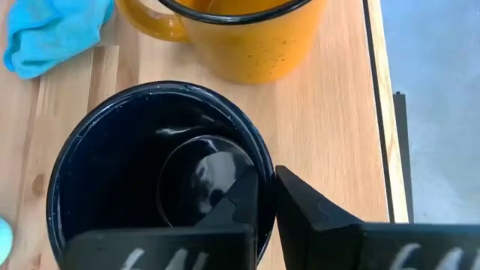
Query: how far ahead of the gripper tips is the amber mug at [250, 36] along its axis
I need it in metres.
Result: 0.036 metres
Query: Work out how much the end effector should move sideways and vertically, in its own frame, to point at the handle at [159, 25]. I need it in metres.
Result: Left by 0.075 metres / up by 0.070 metres
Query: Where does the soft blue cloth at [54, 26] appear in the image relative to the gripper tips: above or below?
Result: Above
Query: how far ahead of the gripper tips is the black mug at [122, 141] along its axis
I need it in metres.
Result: 0.022 metres
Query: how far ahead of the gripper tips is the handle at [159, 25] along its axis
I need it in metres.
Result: 0.106 metres
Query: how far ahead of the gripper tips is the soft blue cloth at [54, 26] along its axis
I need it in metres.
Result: 0.312 metres
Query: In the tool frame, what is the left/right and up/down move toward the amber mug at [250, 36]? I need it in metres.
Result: Left by 0.007 metres / up by 0.059 metres
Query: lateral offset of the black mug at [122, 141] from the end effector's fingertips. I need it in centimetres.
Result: Left by 7.4 centimetres
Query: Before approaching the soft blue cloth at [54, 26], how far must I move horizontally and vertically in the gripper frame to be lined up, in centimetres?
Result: Left by 30.5 centimetres / up by 8.3 centimetres
